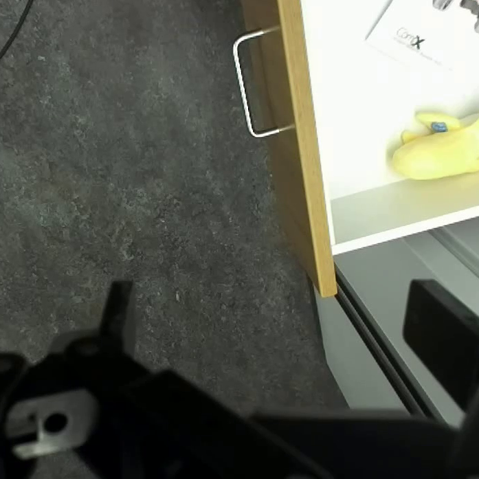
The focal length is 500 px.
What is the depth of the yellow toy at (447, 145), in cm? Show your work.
Real size: about 7.1 cm
Opposite edges: (444, 113), (451, 175)
Size in the image = sqrt((451 - 444)^2 + (175 - 113)^2) = 62 px
Distance = focal length * real size / size in the image = 500 * 7.1 / 62 = 57.3 cm
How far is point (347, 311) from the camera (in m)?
1.136
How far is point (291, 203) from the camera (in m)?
0.559
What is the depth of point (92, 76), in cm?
129.1
